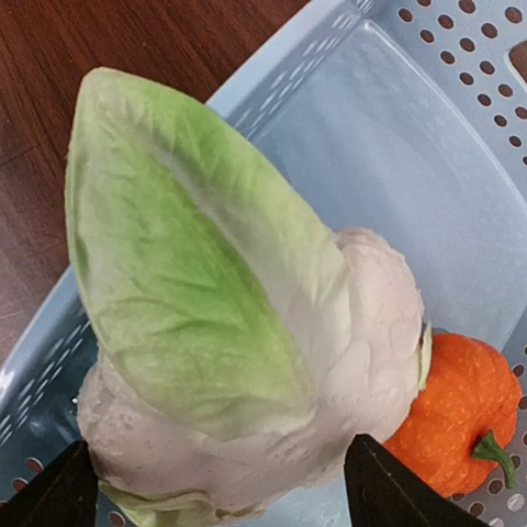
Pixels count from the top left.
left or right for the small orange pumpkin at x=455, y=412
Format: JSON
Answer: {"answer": "right"}
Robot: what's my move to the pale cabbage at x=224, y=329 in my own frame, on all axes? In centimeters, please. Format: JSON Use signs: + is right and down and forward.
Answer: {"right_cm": -0.1, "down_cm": -4.9, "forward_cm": -0.7}
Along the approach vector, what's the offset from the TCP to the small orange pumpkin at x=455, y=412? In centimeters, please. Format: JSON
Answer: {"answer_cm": 2.3}
